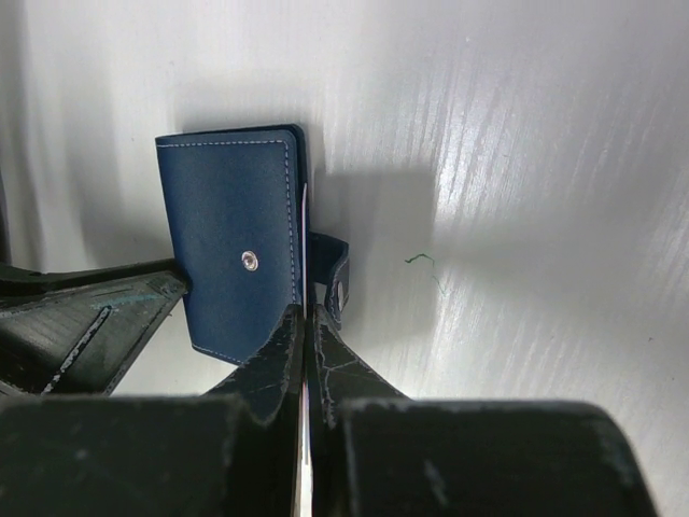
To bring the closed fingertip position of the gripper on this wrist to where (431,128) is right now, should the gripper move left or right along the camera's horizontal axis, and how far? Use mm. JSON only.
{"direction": "right", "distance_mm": 41}

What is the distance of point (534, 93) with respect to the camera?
0.445 feet

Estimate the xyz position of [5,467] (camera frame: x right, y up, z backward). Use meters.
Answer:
(-0.023, -0.014, -0.030)

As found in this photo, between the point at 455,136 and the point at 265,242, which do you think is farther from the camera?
the point at 265,242

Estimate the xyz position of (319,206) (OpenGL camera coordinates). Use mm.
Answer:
(-10, 21, -184)

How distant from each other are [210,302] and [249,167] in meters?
0.071

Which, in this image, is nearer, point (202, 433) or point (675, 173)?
point (202, 433)

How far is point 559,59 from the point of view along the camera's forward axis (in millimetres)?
130

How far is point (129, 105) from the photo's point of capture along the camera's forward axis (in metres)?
0.224

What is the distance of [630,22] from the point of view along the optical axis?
12.1cm

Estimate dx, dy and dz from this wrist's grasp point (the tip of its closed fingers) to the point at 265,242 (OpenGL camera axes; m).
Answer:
(-0.018, 0.023, -0.033)

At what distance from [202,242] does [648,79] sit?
0.164 metres

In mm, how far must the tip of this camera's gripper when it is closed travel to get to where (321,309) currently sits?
12

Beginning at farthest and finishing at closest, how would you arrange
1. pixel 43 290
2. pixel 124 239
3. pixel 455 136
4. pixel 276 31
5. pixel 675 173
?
pixel 124 239, pixel 43 290, pixel 276 31, pixel 455 136, pixel 675 173

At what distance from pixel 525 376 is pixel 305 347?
9.1 centimetres

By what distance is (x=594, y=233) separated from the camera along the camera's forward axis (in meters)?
0.138

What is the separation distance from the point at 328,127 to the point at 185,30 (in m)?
0.081

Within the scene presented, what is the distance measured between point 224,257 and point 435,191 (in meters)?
0.093

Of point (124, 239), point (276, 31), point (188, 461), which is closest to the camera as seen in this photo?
point (188, 461)

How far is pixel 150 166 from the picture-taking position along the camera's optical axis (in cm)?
22.9

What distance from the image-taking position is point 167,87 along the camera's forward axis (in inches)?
8.16

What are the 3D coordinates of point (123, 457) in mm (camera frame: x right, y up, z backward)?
(-15, -14, -31)

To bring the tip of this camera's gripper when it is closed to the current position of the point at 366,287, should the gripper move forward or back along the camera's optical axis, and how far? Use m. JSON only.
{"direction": "forward", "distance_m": 0.035}

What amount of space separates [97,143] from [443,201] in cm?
19.6

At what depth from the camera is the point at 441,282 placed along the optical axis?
0.167m

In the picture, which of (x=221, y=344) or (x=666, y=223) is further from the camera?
(x=221, y=344)

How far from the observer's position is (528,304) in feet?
0.506
